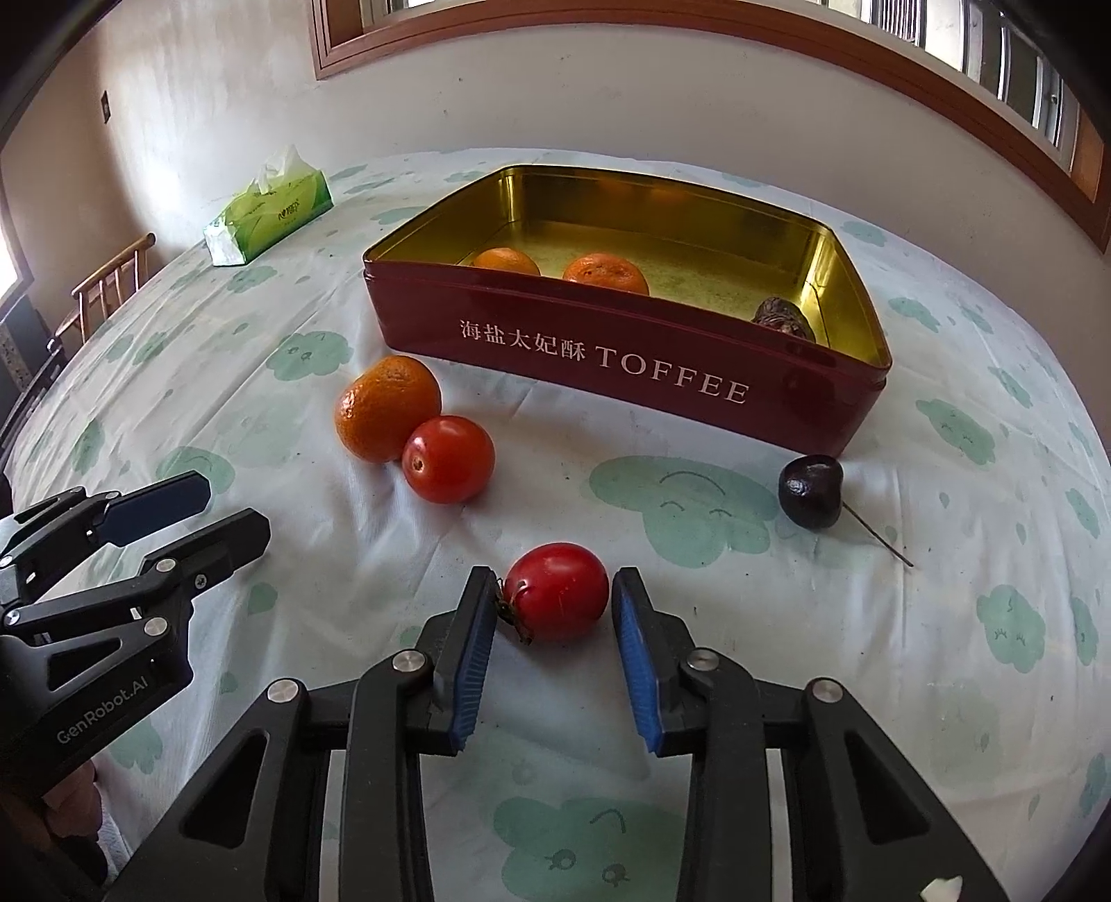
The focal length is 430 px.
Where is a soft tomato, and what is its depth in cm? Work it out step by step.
Position in the image: (449, 452)
Opposite edges: (401, 459), (494, 459)
Span in pixels = 494 - 401 = 93 px
Physical span ≈ 3.1 cm
Depth = focal length * physical span / span in pixels = 430 * 3.1 / 93 = 14.3 cm
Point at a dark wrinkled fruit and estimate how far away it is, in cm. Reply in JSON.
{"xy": [812, 480], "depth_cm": 13.0}
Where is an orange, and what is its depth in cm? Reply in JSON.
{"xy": [395, 396], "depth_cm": 14.0}
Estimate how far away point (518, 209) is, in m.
0.287
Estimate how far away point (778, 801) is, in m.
0.084
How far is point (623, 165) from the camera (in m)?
0.412
